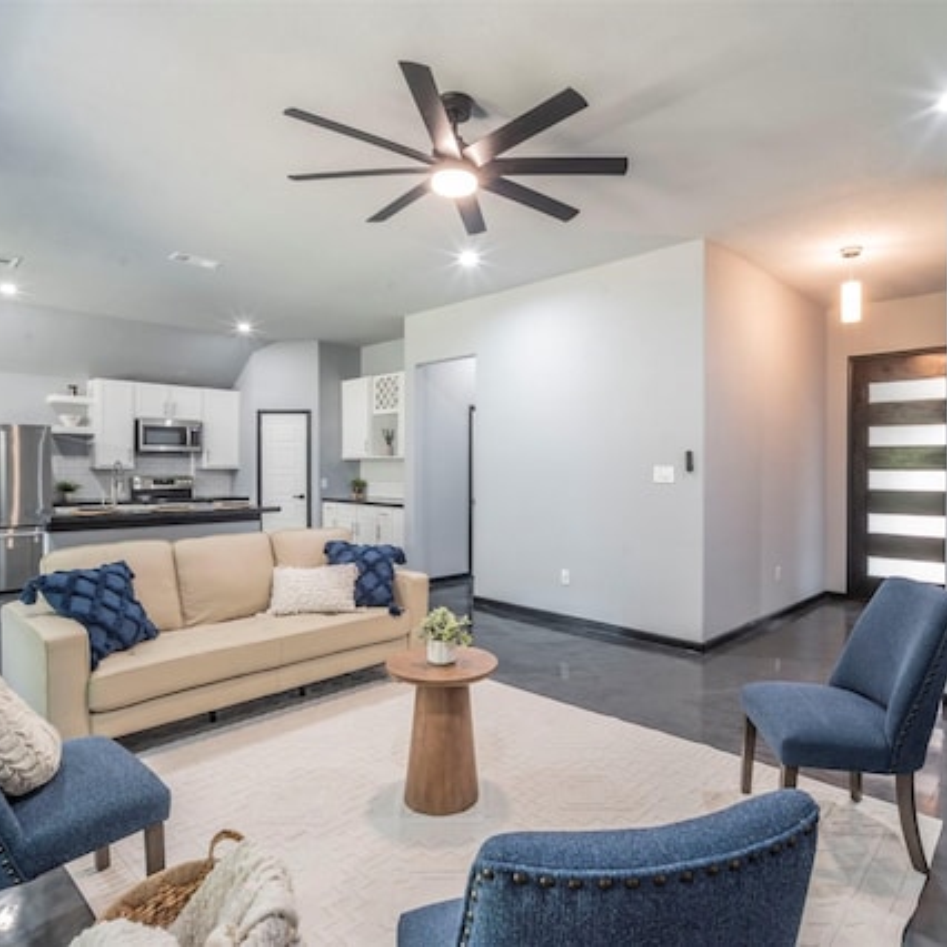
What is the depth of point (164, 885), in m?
1.41
